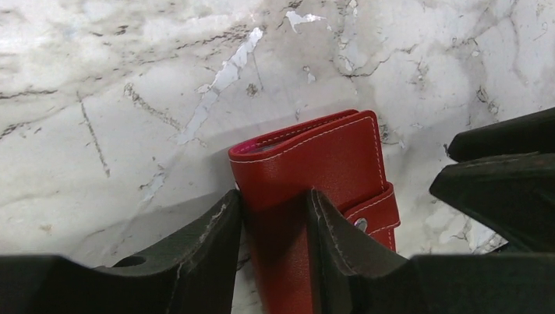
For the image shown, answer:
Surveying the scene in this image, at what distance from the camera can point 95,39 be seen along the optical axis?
12.1cm

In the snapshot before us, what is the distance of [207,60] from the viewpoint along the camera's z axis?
139 millimetres

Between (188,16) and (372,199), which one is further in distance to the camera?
(372,199)

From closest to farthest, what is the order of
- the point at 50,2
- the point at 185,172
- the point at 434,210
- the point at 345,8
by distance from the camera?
the point at 50,2 → the point at 185,172 → the point at 345,8 → the point at 434,210

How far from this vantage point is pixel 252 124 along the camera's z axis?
0.15 meters

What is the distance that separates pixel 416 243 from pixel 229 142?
0.469ft

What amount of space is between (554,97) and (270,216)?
26.8 centimetres

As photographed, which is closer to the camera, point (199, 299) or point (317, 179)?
point (199, 299)

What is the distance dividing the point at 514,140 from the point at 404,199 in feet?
0.24

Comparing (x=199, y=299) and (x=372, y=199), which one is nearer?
(x=199, y=299)

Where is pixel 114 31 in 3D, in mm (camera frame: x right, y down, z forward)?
(-59, -45, 123)

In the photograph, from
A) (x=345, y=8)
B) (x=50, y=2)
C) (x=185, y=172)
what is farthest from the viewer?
(x=345, y=8)

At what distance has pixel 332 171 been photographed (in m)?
0.15

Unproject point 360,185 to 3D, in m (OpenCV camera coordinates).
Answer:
(0.041, 0.014, 0.163)

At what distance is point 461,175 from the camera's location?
128 millimetres

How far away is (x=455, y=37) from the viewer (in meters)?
0.20

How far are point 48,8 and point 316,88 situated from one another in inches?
4.26

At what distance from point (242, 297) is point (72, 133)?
0.337 ft

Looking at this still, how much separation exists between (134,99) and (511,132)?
155 millimetres

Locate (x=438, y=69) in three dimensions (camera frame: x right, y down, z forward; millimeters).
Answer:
(97, -53, 198)

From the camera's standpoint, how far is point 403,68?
0.610 feet

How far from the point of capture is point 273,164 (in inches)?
5.40

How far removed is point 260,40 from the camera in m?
0.15
